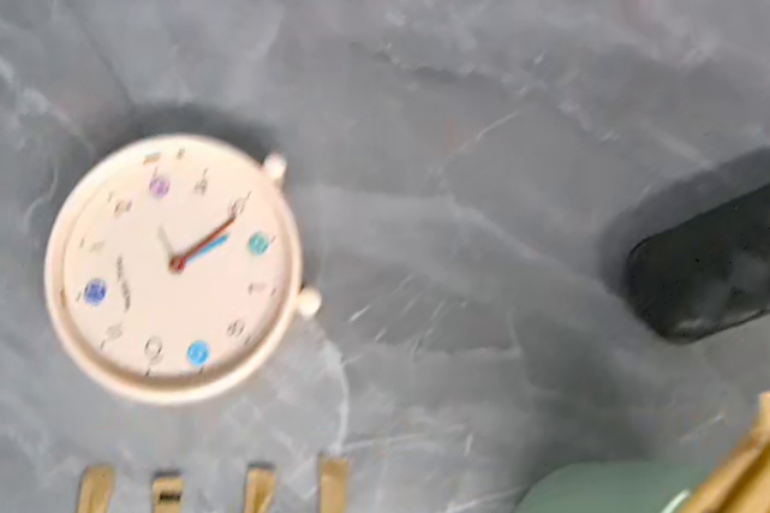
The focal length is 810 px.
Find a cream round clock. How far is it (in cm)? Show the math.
Position in the image: (175, 293)
Opposite edges: (143, 141), (205, 398)
Apparent span = √((205 − 143)² + (398 − 141)²) = 264 px
True span ≈ 12.6 cm
Depth = focal length × true span ÷ apparent span = 810 × 12.6 ÷ 264 = 38.7 cm
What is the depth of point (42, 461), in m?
0.40
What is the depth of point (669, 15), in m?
0.51
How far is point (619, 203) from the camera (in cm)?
47.1
